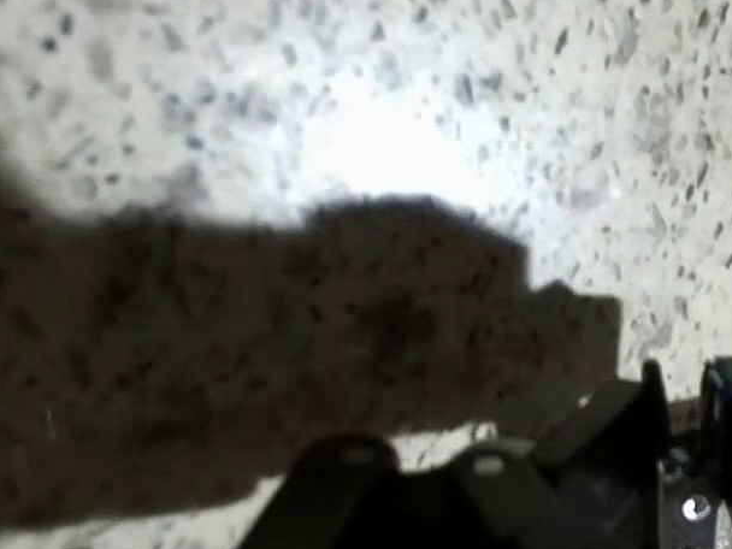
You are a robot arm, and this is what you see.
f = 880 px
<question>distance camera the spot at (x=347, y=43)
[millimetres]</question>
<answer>142 millimetres</answer>
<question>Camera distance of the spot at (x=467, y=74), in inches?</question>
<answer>5.9 inches</answer>
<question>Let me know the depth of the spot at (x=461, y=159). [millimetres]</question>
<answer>155 millimetres</answer>
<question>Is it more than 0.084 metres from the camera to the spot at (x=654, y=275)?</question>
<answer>Yes</answer>
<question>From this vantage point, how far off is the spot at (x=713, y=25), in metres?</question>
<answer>0.166 metres</answer>
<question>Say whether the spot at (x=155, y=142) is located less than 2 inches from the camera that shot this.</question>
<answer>No</answer>
